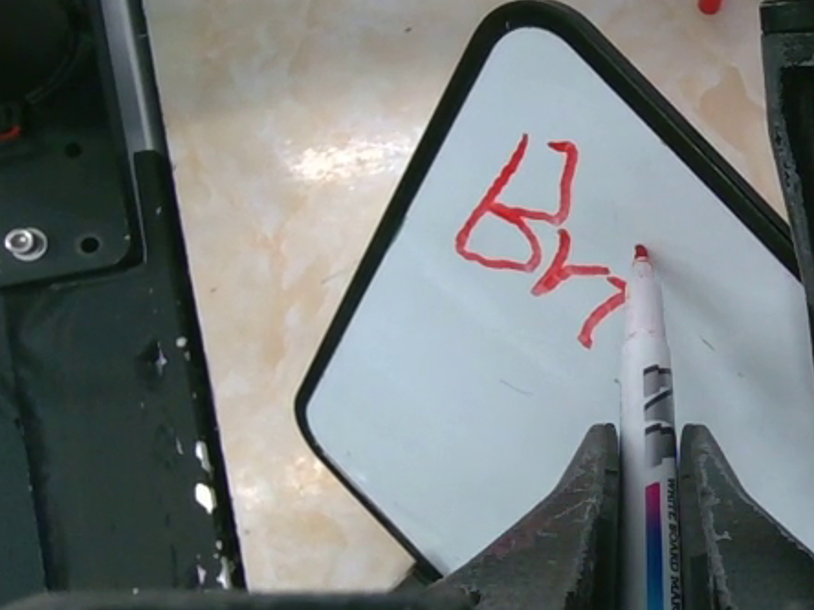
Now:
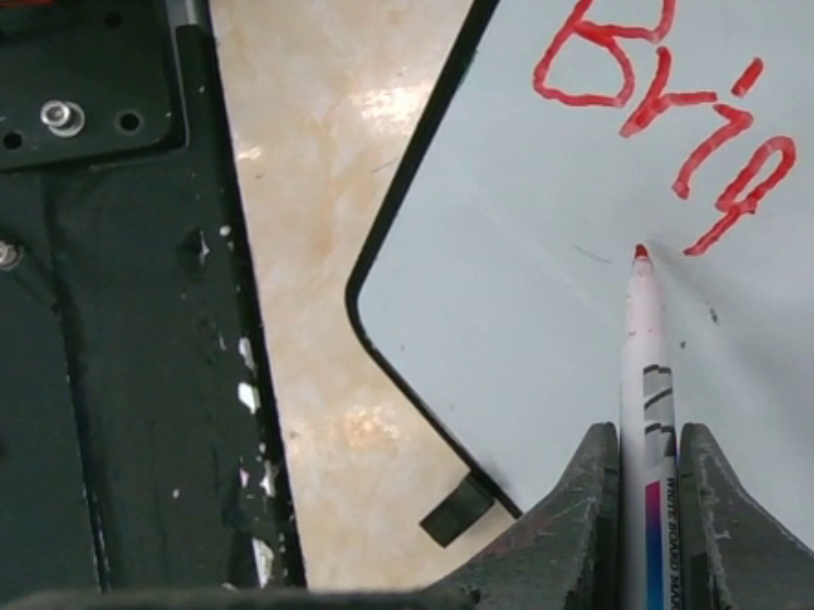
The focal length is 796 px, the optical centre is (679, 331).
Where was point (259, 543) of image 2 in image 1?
out of view
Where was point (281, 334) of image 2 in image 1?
[235, 438]
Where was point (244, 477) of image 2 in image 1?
[202, 573]
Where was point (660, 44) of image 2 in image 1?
[561, 227]
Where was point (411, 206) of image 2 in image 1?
[354, 336]
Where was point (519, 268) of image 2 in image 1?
[452, 393]
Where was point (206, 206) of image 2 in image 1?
[163, 319]
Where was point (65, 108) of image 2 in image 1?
[28, 235]
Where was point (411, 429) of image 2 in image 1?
[359, 524]
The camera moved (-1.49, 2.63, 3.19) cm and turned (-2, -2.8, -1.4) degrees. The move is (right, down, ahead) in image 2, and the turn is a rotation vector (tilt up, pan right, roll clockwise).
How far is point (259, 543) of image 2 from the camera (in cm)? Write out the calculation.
In image 1: out of view, so can't triangulate
Estimated depth: about 29.0 cm
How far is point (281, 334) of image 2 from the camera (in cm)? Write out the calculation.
In image 1: (235, 438)
Lens distortion: small
Corrected for the turn = (235, 438) rotated by (2, 2.8, 1.4) degrees = (284, 397)
Disparity in y = 397 - 334 = 63 px
Pixels from centre = 397 - 331 = 66 px
Depth = (focal length * move down - pixels from centre * move ahead) / disparity = (796 * 2.63 - 66 * 3.19) / 63 = (2093.48 - 210.54) / 63 = 1882.94 / 63 = 29.9 cm
